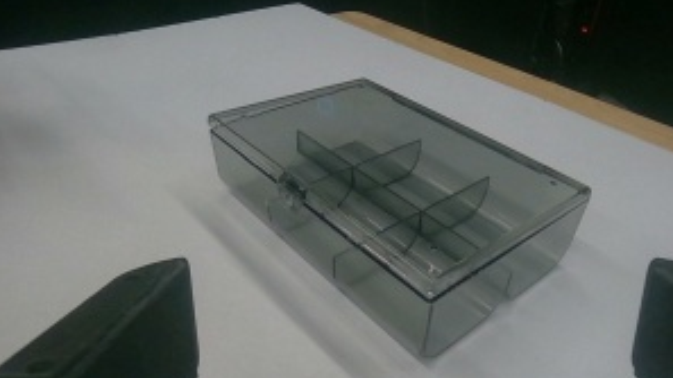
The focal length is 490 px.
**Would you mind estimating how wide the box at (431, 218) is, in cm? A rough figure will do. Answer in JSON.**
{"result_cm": 19}

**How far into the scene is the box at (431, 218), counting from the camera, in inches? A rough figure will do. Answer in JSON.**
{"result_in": 11}

